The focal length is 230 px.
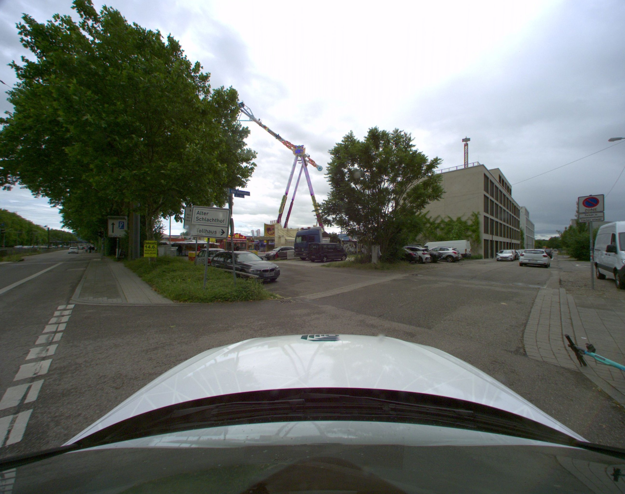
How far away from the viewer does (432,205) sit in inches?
1617

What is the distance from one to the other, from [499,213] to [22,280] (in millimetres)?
61096

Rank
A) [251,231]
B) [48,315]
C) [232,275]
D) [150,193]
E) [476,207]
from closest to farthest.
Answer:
1. [48,315]
2. [232,275]
3. [150,193]
4. [476,207]
5. [251,231]

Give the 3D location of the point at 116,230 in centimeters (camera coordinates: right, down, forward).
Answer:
(-1920, -139, 2240)

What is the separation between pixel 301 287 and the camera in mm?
9637

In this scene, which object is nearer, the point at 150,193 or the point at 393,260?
the point at 150,193

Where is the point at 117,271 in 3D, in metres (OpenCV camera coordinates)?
(-11.74, 1.52, 13.77)

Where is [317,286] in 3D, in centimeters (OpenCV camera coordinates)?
(2, 168, 981)

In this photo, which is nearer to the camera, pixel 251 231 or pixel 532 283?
pixel 532 283

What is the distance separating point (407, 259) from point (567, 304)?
1378cm

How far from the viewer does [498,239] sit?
144ft

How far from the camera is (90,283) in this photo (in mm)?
9092

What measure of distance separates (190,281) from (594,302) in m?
12.1

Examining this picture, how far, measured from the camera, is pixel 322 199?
53.0 feet

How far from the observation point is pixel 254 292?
7502 mm

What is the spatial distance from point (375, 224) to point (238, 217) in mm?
10791

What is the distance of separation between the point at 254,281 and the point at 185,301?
6.81ft

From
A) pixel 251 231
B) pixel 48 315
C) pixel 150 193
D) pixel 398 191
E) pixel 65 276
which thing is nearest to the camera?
pixel 48 315

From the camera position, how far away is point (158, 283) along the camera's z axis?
8652mm

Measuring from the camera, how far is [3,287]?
29.8 feet

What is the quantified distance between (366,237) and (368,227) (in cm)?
109

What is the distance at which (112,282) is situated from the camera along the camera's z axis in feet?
30.7

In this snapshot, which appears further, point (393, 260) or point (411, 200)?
point (393, 260)
